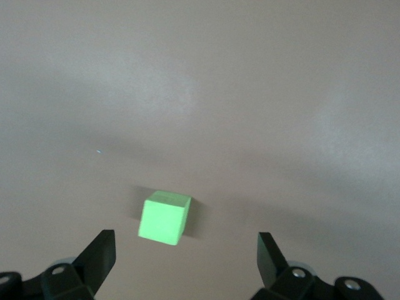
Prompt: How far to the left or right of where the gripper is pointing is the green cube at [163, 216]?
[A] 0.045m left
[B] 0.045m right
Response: [A]

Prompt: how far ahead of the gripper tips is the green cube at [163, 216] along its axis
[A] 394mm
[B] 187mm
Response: [B]

